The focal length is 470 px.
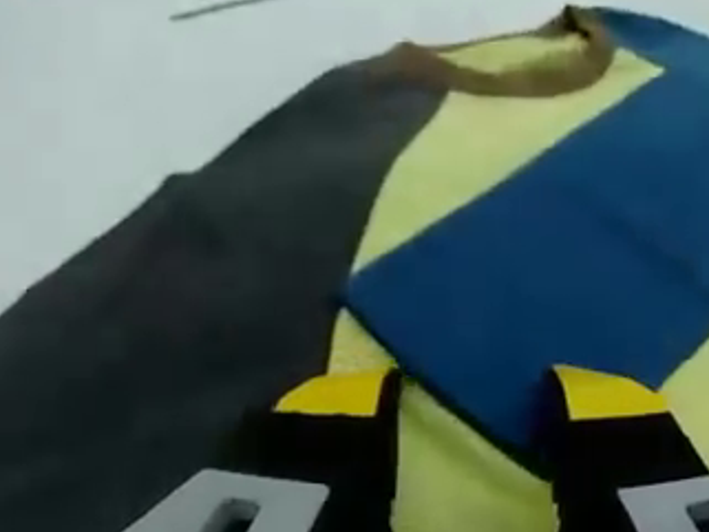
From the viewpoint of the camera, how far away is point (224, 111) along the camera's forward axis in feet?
0.708

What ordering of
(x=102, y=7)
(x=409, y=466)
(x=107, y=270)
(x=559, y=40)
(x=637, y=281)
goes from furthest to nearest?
(x=102, y=7)
(x=559, y=40)
(x=107, y=270)
(x=637, y=281)
(x=409, y=466)

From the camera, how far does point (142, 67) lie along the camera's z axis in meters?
0.255

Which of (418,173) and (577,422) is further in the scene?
(418,173)

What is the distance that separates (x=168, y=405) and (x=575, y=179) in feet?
0.539

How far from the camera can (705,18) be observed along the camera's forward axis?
259 mm

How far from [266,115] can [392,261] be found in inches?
3.93

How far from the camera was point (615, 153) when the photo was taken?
170mm

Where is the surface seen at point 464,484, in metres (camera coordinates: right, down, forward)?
(0.024, 0.055, 0.106)

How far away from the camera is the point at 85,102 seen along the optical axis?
23.9cm

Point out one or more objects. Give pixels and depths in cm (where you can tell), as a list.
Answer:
- grey sleeve (142, 341): 14.4 cm
- white table (56, 96)
- brown collar (517, 62): 21.2 cm

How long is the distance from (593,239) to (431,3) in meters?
0.213

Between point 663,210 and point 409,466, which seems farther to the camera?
point 663,210

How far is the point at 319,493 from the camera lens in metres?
0.074

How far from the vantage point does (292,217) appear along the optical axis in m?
0.169

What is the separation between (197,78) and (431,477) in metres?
0.228

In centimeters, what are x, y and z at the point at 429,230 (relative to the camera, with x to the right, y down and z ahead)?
(2.5, -1.2, 15.8)

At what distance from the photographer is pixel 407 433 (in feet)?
0.384
